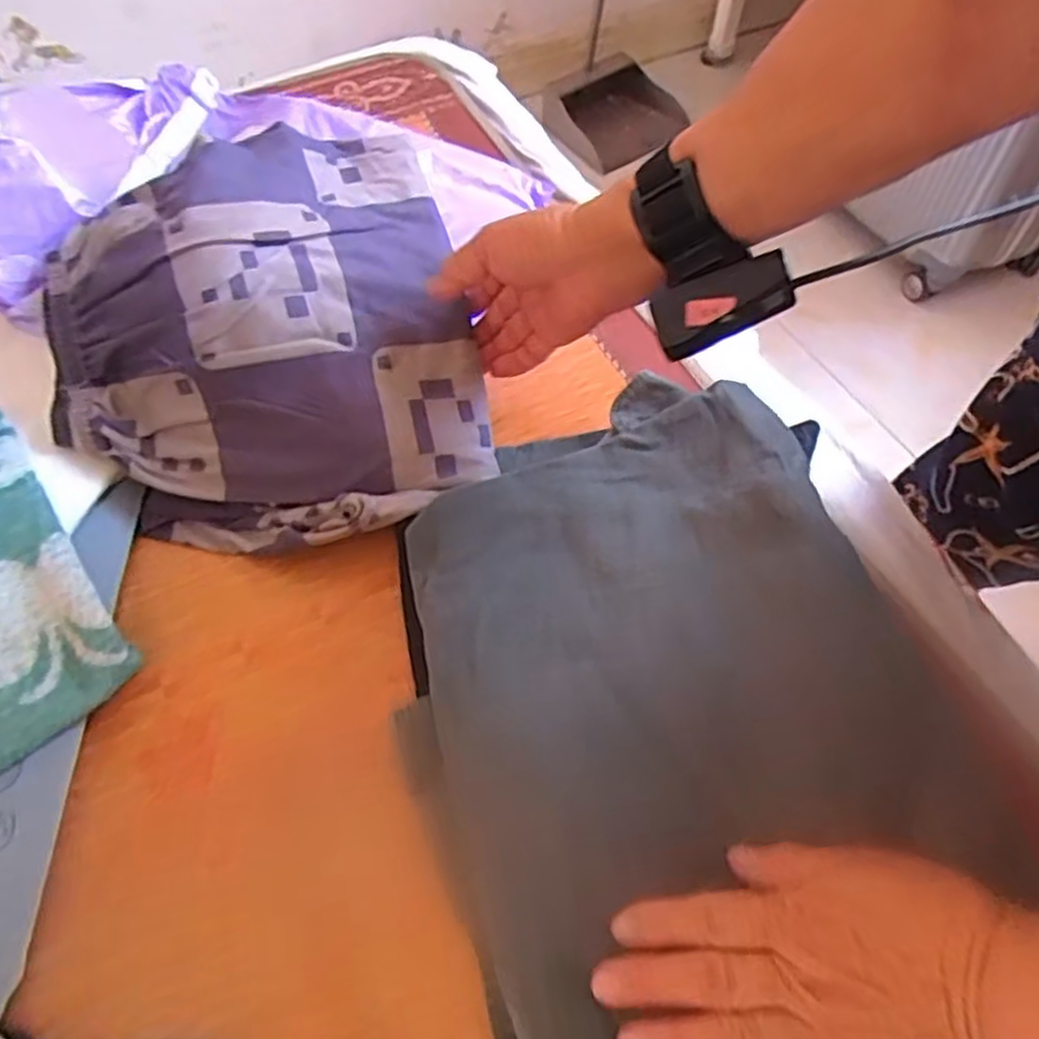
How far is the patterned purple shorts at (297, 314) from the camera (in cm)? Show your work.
Edges: (46, 337), (473, 340)
Real size ≈ 27.7 cm
Apparent size = √((473 − 46)² + (340 − 337)²) = 427 px
Focal length ≈ 750 px
Depth = focal length × real size ÷ apparent size = 750 × 27.7 ÷ 427 = 48.7 cm
